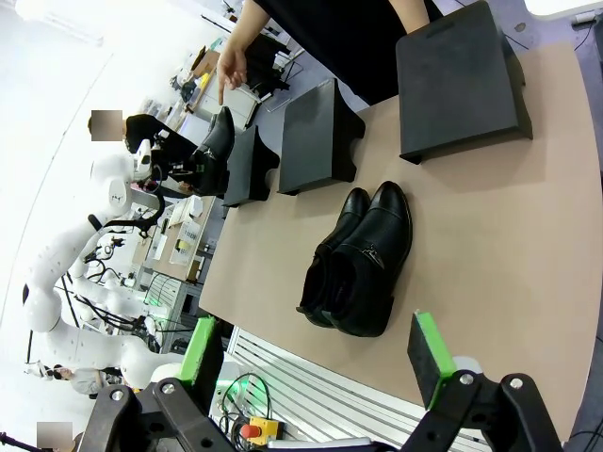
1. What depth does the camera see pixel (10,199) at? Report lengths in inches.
136.8 in
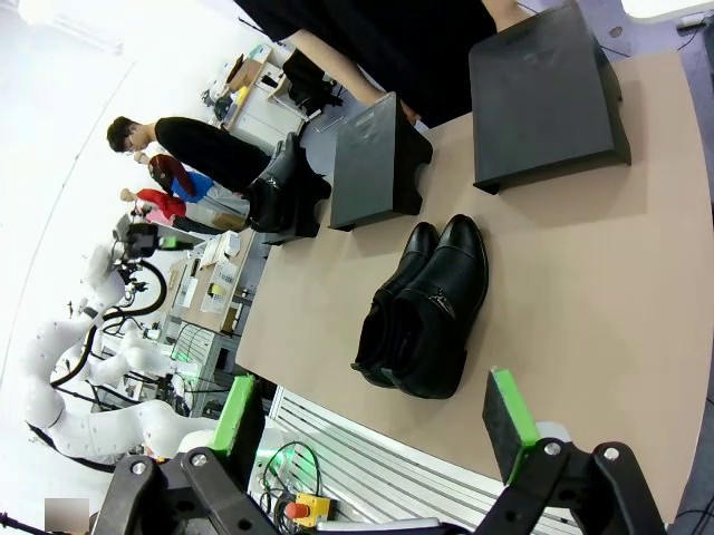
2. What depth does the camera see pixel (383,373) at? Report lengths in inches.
21.0 in
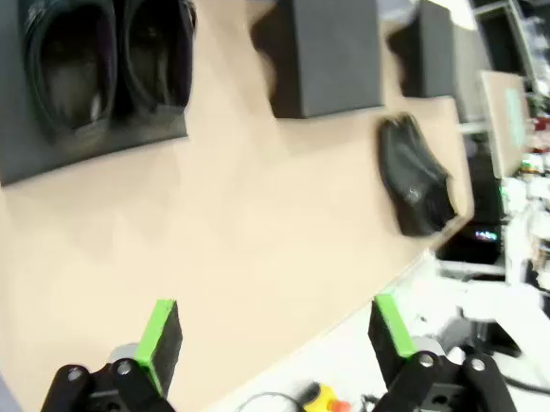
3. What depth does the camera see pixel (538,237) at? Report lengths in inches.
84.1 in
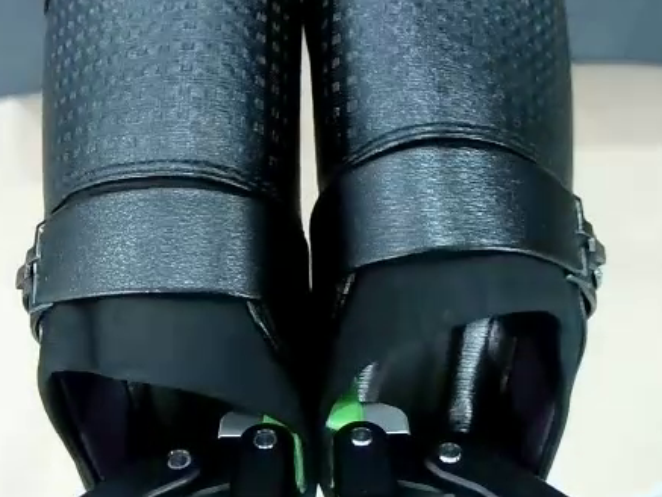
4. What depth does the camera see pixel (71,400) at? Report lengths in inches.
4.6 in
